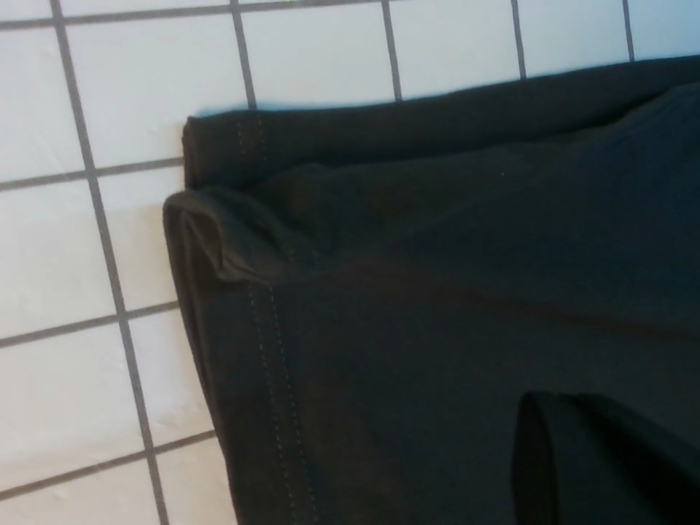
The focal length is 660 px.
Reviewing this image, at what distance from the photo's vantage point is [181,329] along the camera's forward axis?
0.597 feet

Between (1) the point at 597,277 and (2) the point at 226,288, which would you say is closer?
(2) the point at 226,288

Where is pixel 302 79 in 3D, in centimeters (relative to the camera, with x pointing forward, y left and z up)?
(19.1, 1.4, 5.3)

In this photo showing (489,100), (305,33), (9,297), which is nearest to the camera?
(9,297)

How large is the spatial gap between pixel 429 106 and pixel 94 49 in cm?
9.9

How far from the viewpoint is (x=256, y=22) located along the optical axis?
18.5 cm

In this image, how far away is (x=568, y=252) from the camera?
225 millimetres

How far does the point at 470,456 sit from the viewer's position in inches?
8.52

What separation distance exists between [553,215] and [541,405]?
127 millimetres

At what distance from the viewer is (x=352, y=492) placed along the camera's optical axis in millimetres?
202

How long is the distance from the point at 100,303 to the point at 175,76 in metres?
0.064

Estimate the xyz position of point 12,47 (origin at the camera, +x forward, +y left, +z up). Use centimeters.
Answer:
(16.3, 8.4, 5.4)

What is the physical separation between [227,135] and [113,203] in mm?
36

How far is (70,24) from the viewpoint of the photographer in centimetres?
16.7

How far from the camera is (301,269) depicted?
0.616ft

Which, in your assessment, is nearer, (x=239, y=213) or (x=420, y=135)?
(x=239, y=213)

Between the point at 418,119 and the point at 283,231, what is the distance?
0.058m

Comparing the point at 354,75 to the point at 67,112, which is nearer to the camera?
the point at 67,112

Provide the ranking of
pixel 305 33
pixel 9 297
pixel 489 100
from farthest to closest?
1. pixel 489 100
2. pixel 305 33
3. pixel 9 297

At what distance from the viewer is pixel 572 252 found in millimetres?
225

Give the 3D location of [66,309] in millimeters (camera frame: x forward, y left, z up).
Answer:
(171, 74, -12)

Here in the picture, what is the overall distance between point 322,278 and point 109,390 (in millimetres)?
67

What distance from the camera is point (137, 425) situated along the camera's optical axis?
0.179 meters
